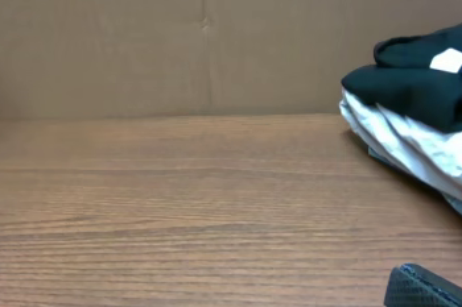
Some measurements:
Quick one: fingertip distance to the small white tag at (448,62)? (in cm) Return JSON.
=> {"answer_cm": 39}
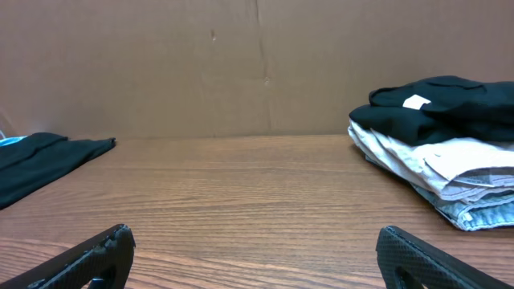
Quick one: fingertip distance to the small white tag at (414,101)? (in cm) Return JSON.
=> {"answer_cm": 39}
